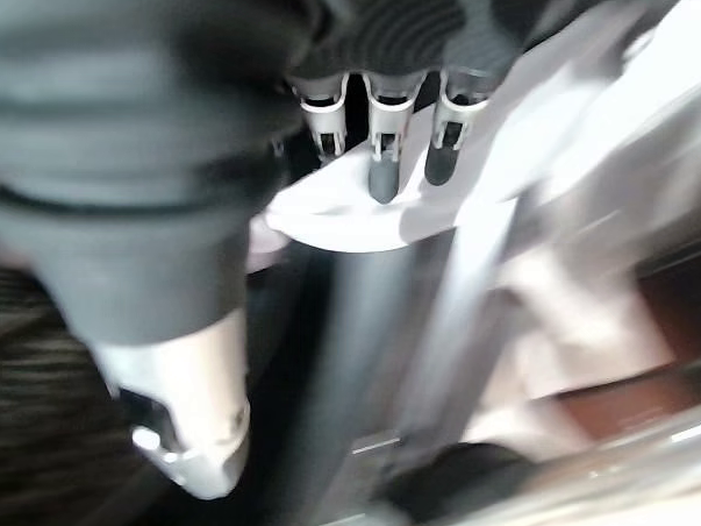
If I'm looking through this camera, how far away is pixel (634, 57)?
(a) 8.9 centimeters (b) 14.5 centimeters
(b)

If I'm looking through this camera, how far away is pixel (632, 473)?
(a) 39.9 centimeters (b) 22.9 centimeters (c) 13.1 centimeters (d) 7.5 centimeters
(c)

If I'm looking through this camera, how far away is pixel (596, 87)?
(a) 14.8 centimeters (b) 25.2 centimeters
(a)

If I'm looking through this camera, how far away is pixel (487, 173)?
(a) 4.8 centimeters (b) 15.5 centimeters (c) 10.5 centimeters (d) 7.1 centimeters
(b)

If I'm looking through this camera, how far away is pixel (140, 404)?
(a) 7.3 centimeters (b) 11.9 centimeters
(a)

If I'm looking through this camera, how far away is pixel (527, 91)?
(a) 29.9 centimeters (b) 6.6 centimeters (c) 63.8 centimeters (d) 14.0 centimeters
(d)

